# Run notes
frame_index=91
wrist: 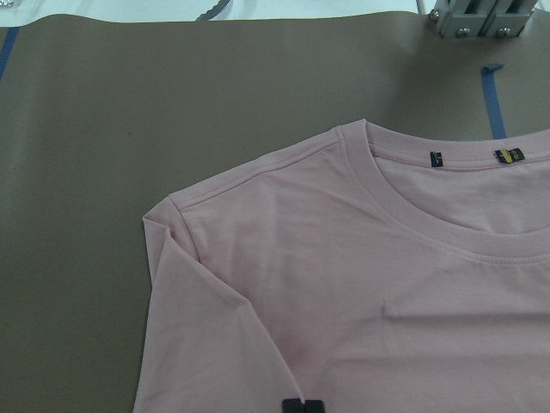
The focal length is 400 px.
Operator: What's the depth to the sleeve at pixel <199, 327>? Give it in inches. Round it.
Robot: 10 inches
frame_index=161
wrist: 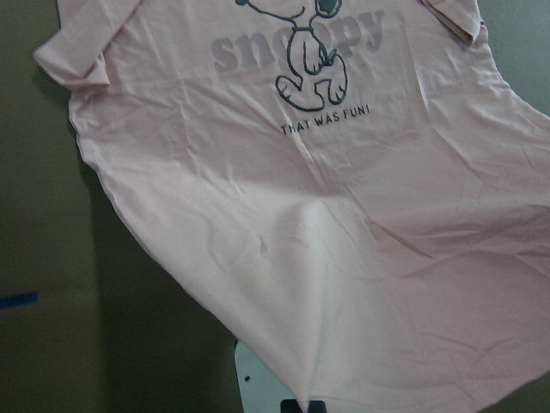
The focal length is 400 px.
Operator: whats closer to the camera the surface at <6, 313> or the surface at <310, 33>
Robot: The surface at <6, 313>
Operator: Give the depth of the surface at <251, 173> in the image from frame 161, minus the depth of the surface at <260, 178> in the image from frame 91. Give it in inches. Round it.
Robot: 5 inches
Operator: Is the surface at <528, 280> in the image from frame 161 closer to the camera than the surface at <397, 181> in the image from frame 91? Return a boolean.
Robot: False
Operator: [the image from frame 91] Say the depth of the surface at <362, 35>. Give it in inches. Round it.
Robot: 13 inches
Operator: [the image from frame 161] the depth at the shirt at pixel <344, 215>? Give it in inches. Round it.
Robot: 17 inches
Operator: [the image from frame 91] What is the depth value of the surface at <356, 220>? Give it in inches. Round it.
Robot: 11 inches
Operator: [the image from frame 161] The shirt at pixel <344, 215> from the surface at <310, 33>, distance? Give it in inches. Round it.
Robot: 8 inches
